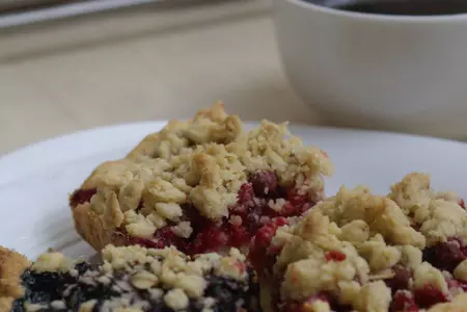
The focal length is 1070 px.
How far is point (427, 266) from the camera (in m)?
0.28
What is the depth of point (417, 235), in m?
0.29
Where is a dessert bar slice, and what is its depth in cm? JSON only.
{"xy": [200, 185], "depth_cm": 32.0}
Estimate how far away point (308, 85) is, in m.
0.40
